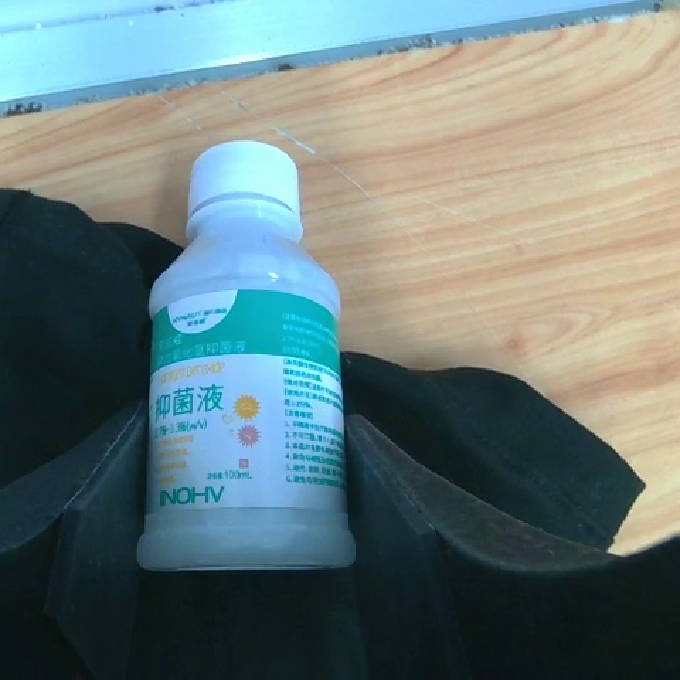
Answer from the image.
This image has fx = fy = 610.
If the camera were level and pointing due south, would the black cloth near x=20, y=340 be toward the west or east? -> east
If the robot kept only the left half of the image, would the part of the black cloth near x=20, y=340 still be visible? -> yes
